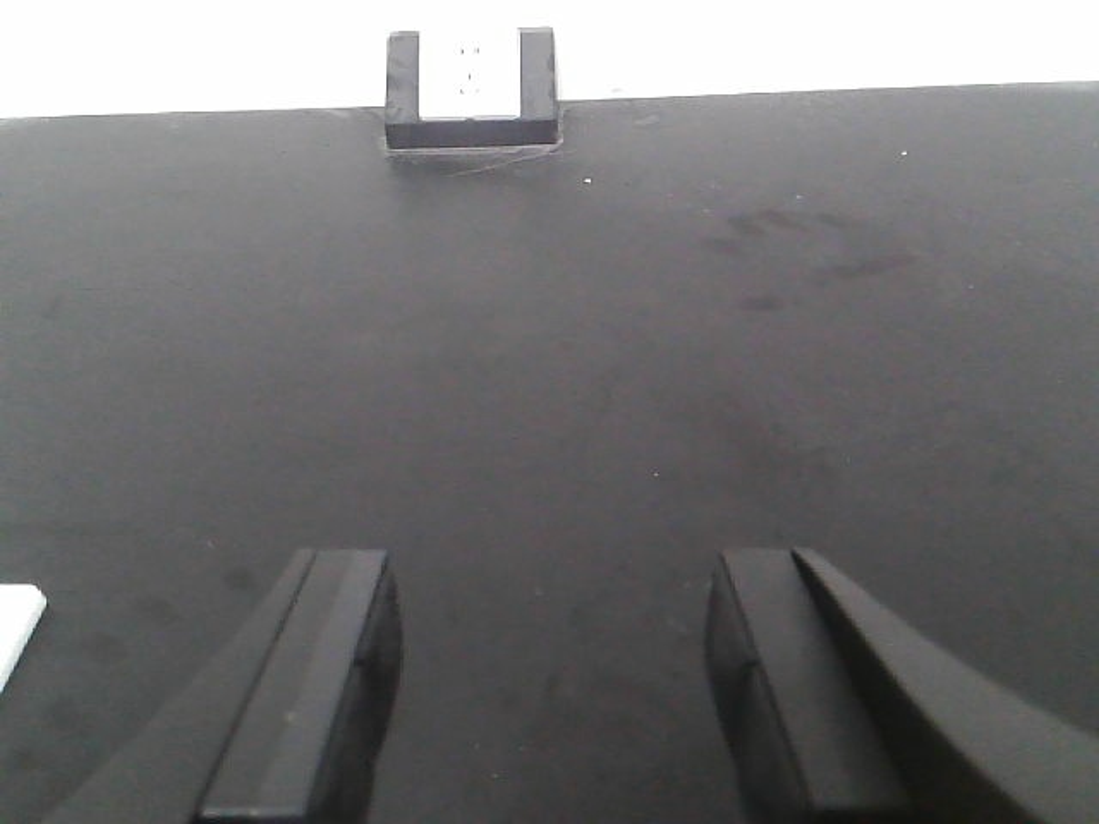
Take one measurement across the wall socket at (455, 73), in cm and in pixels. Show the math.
Actual size ~ 8.6 cm
Edge pixels: (419, 73), (521, 73)
Apparent size = 521 - 419 = 102 px
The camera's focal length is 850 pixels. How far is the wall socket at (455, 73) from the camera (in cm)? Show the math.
Depth = focal length * actual size / apparent size = 850 * 8.6 / 102 = 71.7 cm
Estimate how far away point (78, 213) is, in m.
0.663
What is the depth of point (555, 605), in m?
0.385
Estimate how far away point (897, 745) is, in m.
0.080
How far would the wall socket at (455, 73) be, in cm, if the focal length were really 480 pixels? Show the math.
Depth = focal length * actual size / apparent size = 480 * 8.6 / 102 = 40.5 cm
